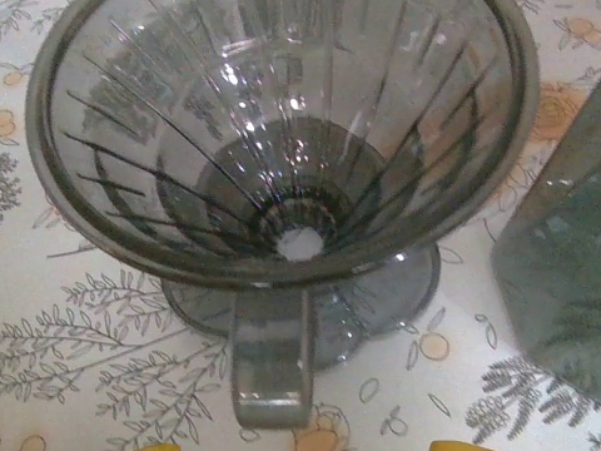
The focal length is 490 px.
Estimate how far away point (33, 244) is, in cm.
18.6
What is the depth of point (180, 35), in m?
0.12
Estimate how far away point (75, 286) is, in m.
0.18
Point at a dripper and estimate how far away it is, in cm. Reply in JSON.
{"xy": [279, 148], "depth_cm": 14.6}
